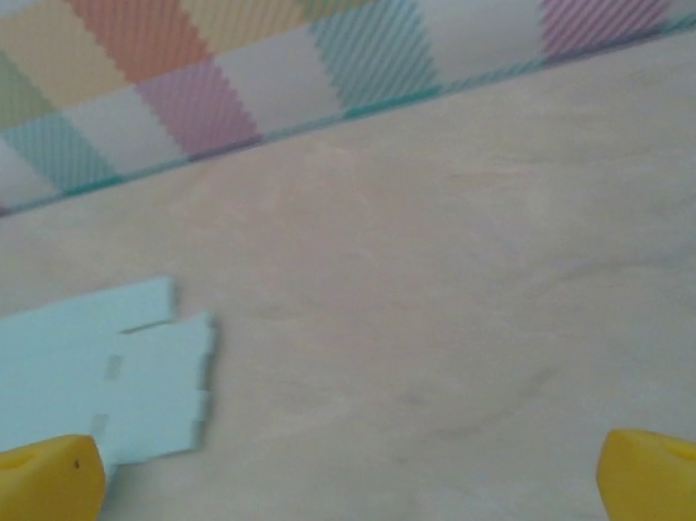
### Is the spot at (118, 170) more in the foreground than the spot at (691, 388)?
No

### what depth is the spot at (171, 143) at
Give it in cm. Leave out the unit.
50.0

### distance the spot at (239, 319) and the spot at (118, 170)
Give it in cm. Leave out the unit.
28.8

### Guess how far the spot at (392, 257) is from the lens. Give it in cm. Leave out the unit.
33.2

### Estimate, in the real 3D scene, the distance from the spot at (290, 252) to the spot at (171, 143). Give it in cm. Leave out the unit.
22.1

### For this image, determine the depth of the spot at (266, 48). Give it in cm. Leave out the unit.
41.5

### Distance between the spot at (266, 48) and the spot at (392, 257) please
Give it in cm. Leave out the unit.
21.7

